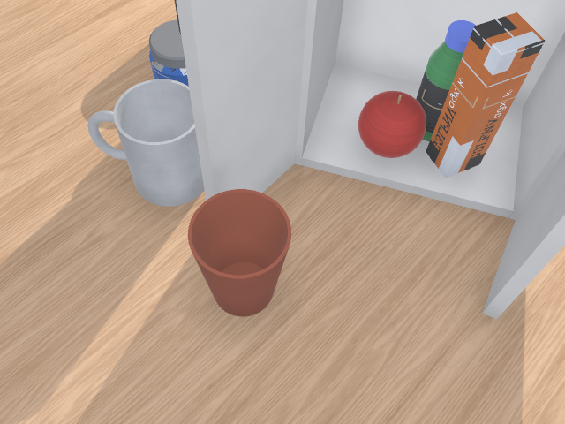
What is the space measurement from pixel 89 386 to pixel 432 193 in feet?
1.26

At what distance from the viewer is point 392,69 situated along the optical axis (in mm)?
684

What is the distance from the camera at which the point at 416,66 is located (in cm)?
67.1

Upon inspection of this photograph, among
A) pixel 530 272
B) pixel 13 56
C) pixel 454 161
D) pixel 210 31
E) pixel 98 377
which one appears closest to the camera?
pixel 210 31

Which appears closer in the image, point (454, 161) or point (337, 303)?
point (337, 303)

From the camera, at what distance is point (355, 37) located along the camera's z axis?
66.2 centimetres

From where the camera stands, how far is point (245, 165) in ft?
1.77

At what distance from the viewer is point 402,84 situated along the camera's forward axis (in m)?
0.69

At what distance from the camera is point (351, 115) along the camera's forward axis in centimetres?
65.9

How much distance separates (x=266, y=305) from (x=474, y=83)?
0.28 metres

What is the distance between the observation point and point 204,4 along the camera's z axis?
0.36 metres

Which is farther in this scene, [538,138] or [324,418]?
[538,138]

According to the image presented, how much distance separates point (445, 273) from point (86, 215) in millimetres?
369

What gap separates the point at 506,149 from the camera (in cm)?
63.9

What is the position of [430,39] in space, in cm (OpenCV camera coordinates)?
(16.3, -19.1, 63.4)

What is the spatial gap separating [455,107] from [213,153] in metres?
0.24

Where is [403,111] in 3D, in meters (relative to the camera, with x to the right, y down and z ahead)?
(0.122, -0.101, 0.578)
